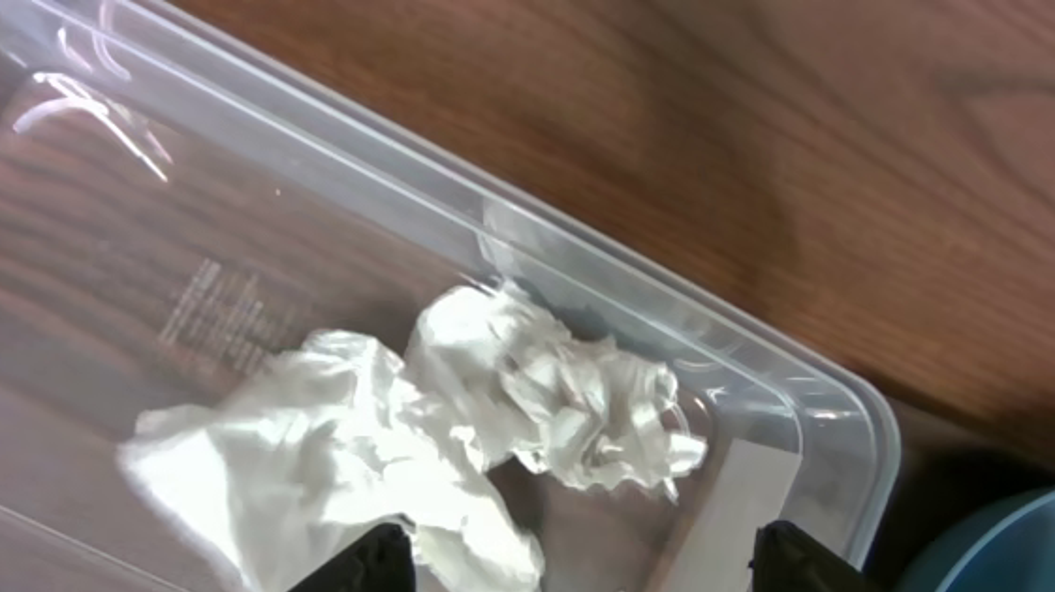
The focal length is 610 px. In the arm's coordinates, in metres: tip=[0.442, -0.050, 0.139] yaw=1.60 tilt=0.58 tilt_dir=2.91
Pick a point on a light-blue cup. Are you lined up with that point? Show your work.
Light-blue cup: pixel (997, 576)
Spot straight below the gripper: (512, 463)
Error right in the picture ≈ 0.199 m
Error up in the picture ≈ -0.046 m
Picture right, in the arm's axes = (cos(yaw), sin(yaw)) = (cos(1.60), sin(1.60)) = (-0.029, 1.000)
Picture up, in the arm's axes = (-sin(yaw), cos(yaw)) = (-1.000, -0.029)
Move = error right × picture right + error up × picture up = 0.199 × (-0.029, 1.000) + (-0.046) × (-1.000, -0.029) = (0.040, 0.200) m
Target = tip + move = (0.442, -0.050) + (0.040, 0.200) = (0.482, 0.150) m
Distance to move = √(0.040² + 0.200²) = 0.204 m
Lined up (within 0.02 m)? 0.204 ≥ 0.02, so no
